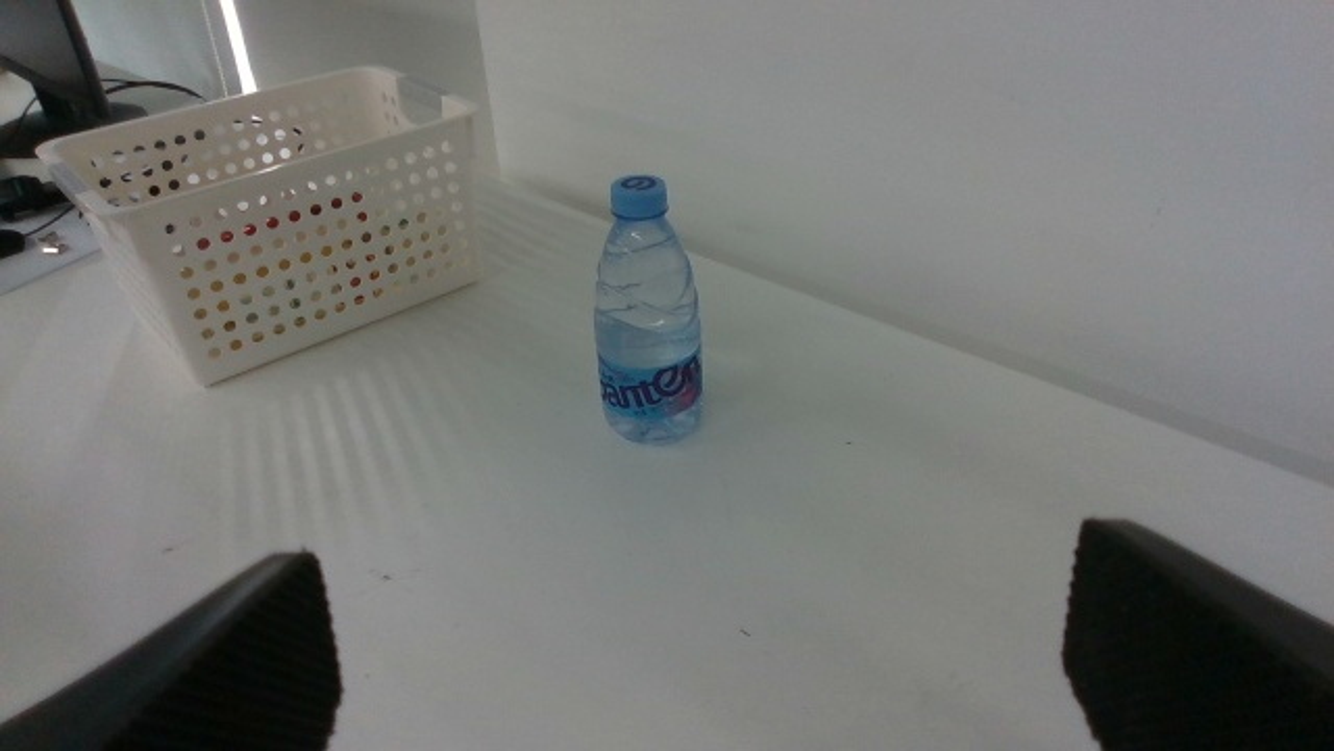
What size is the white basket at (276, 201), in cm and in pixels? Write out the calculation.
Actual span ≈ 26.2 cm
Edges: (113, 266), (471, 180)
Span in pixels = √((471 - 113)² + (266 - 180)²) = 368 px
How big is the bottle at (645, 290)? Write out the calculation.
Actual span ≈ 16.3 cm
Edges: (641, 175), (652, 442)
Span in pixels = √((652 - 641)² + (442 - 175)²) = 267 px
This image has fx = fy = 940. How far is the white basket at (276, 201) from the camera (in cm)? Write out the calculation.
Distance = focal length · actual span / span in pixels = 940 · 26.2 / 368 = 66.9 cm
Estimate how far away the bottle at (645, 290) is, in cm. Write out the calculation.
Distance = focal length · actual span / span in pixels = 940 · 16.3 / 267 = 57.4 cm
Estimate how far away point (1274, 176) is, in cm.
52.4
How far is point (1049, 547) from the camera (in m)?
0.506
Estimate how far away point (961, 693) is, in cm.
42.9
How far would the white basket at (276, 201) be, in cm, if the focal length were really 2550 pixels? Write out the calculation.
Distance = focal length · actual span / span in pixels = 2550 · 26.2 / 368 = 181.5 cm
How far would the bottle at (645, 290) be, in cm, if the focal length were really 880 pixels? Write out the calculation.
Distance = focal length · actual span / span in pixels = 880 · 16.3 / 267 = 53.7 cm
